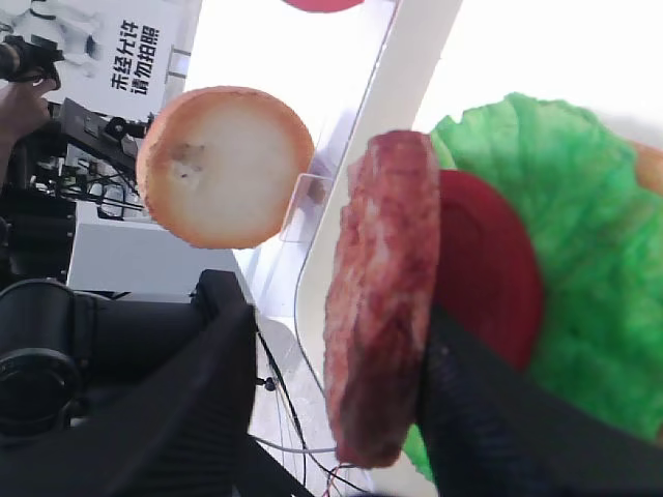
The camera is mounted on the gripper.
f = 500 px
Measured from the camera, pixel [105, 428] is 2.7 inches away.
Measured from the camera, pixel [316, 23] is 13.1 inches away.
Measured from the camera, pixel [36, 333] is 14.2 inches away.
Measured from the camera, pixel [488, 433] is 2.8 inches away.
